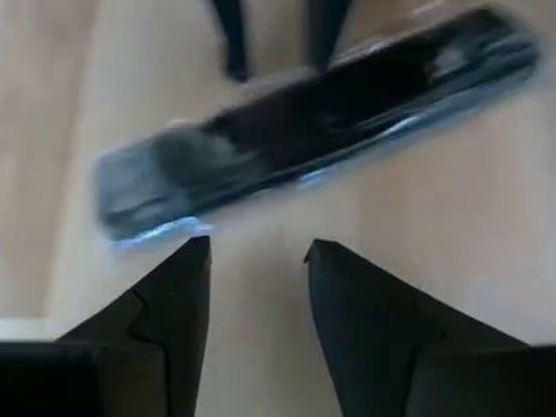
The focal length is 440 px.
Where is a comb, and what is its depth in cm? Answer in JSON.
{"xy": [311, 116], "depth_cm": 12.3}
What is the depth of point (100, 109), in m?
0.144
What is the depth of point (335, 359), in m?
0.087
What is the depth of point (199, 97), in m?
0.135
